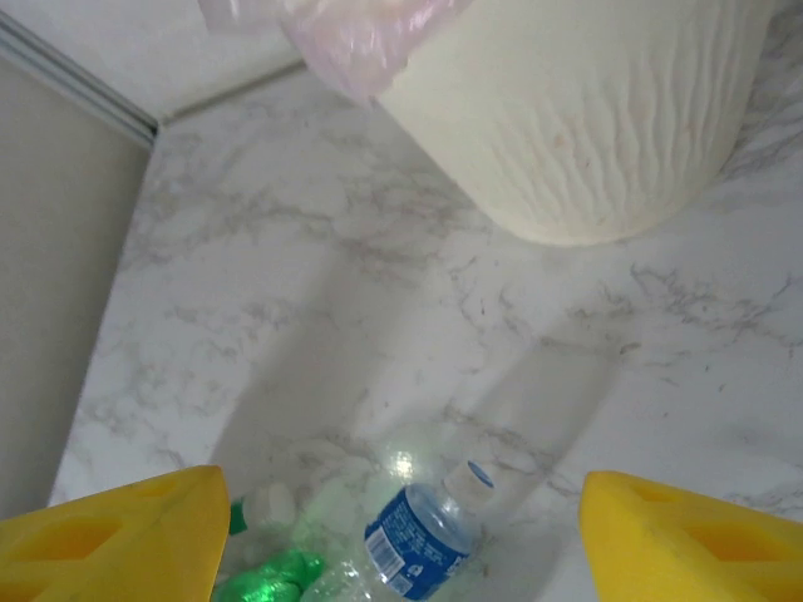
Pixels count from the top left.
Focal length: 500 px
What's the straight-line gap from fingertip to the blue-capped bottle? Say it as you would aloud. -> Twenty-five centimetres.
